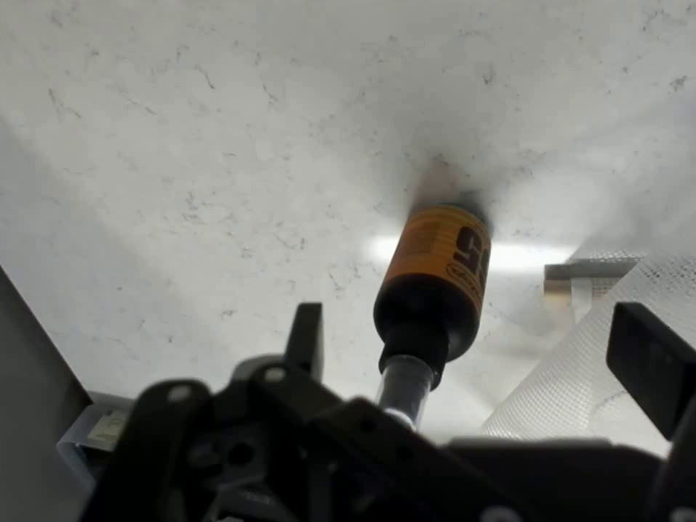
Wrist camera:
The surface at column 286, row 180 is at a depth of 12.1in.
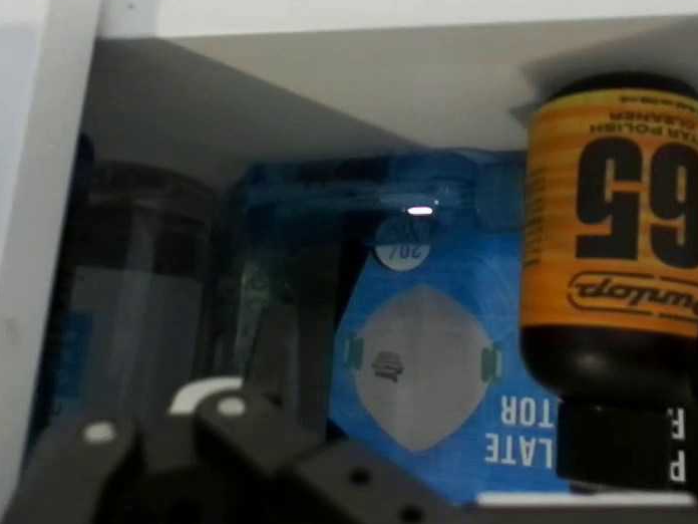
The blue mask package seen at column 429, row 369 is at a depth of 9.8in.
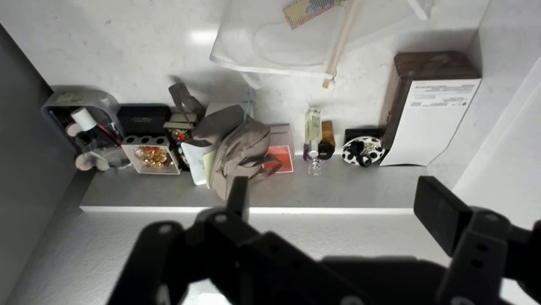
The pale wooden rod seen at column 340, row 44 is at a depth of 20.1in.
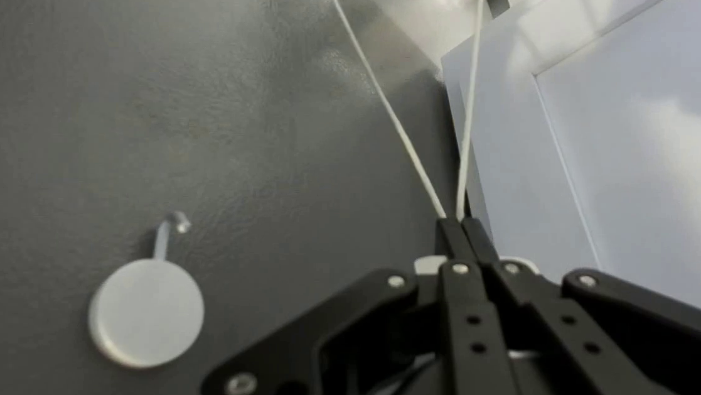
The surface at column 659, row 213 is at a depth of 9.2in.
